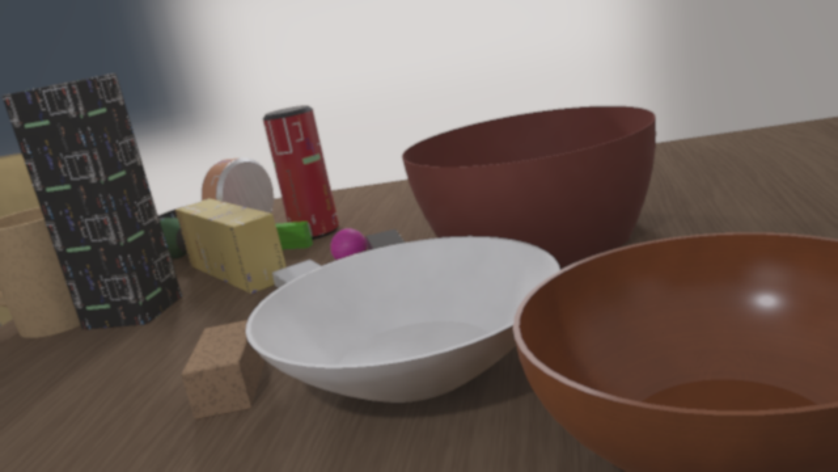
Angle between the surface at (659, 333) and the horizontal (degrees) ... 47
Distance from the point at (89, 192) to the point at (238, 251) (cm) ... 12.6
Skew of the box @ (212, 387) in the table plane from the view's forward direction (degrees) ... 1
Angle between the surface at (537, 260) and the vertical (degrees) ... 27
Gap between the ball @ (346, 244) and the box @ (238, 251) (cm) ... 4.2
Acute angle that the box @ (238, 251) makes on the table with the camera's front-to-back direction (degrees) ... 34
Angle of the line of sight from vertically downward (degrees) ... 73
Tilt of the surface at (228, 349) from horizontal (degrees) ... 0
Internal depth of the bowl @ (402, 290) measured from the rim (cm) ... 4.3
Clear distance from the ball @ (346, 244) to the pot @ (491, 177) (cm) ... 6.2
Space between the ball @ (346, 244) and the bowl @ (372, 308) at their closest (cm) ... 12.8
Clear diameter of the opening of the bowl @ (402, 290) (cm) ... 18.1
